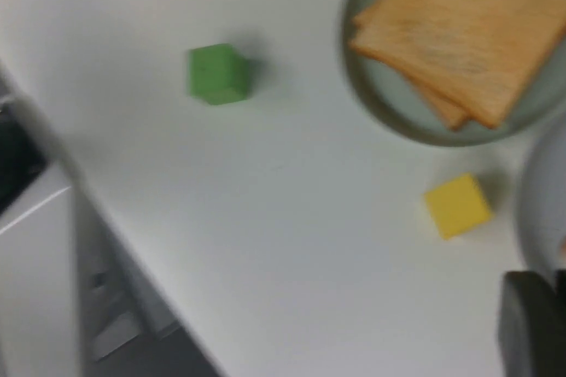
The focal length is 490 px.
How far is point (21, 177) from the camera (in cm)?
43.1
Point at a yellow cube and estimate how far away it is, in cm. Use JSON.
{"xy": [456, 202], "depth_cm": 32.3}
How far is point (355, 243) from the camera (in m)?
0.372
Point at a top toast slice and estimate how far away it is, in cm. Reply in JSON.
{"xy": [468, 36], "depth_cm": 32.7}
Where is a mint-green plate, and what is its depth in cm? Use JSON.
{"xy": [388, 97], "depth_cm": 37.6}
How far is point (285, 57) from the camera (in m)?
0.402
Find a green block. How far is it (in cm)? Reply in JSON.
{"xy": [218, 67], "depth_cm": 37.6}
